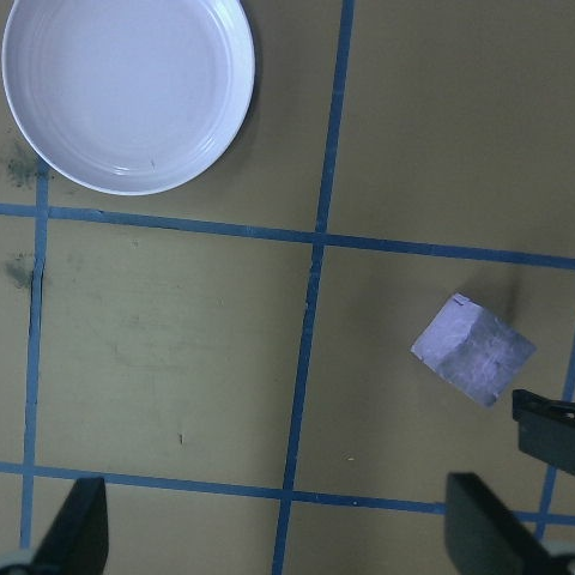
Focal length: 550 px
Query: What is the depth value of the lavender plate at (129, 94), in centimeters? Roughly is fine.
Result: Roughly 46 centimeters.
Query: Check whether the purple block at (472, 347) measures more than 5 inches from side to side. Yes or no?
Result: No.
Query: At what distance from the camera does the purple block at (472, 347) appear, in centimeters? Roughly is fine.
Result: Roughly 43 centimeters.
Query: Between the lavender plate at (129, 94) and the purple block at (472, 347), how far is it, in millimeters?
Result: Roughly 343 millimeters.
